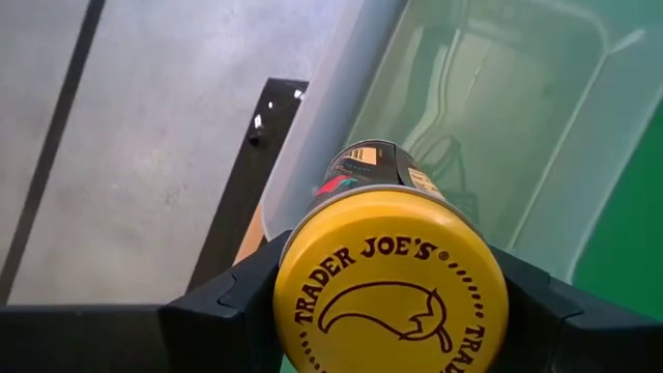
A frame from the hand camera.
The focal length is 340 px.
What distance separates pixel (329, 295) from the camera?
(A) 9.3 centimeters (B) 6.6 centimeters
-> (B) 6.6 centimeters
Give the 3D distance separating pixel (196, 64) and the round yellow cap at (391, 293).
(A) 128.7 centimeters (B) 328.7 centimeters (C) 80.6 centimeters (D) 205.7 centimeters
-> (A) 128.7 centimeters
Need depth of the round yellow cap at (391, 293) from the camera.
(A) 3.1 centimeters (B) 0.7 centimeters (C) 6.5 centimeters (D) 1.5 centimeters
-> (C) 6.5 centimeters
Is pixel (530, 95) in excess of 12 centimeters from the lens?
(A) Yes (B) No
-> (A) Yes
